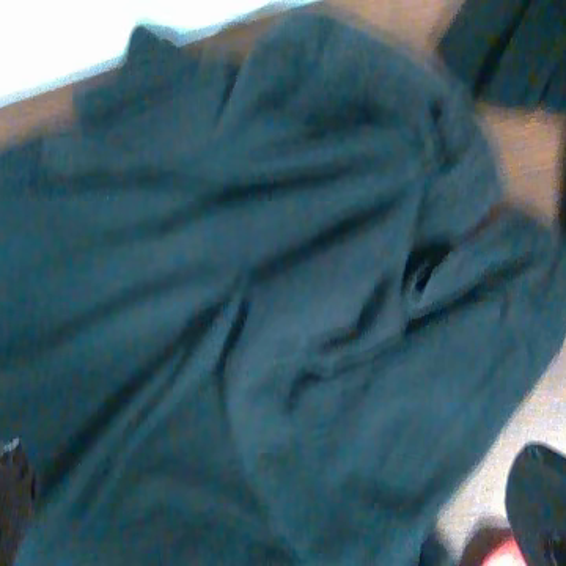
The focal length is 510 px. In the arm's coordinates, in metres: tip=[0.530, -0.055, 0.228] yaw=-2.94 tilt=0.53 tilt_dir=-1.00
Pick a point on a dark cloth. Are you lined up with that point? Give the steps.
Dark cloth: pixel (208, 296)
Where the gripper would land: (347, 359)
Gap right in the image ≈ -0.094 m
Gap up in the image ≈ 0.042 m
Image right, in the arm's axes = (cos(yaw), sin(yaw)) = (cos(-2.94), sin(-2.94)) = (-0.980, -0.200)
Image up, in the arm's axes = (-sin(yaw), cos(yaw)) = (0.200, -0.980)
Move = gap right · image right + gap up · image up = -0.094 · (-0.980, -0.200) + 0.042 · (0.200, -0.980) = (0.101, -0.022) m
New position = tip + move = (0.530, -0.055) + (0.101, -0.022) = (0.631, -0.077) m
Distance to move = √(0.101² + (-0.022)²) = 0.103 m
Lined up (within 0.02 m)? 0.103 ≥ 0.02, so no
